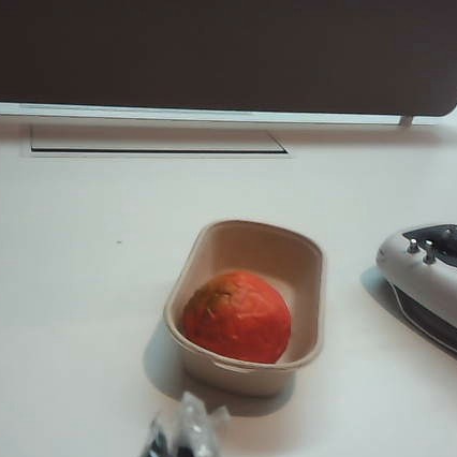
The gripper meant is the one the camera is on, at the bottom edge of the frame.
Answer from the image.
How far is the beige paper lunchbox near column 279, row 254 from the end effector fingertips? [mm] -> 373 mm.
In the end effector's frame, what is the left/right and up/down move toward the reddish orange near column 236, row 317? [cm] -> 2.0 cm to the right, then 10.6 cm down.
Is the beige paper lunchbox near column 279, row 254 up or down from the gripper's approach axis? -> Down.
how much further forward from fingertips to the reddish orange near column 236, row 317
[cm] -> 19.3 cm.
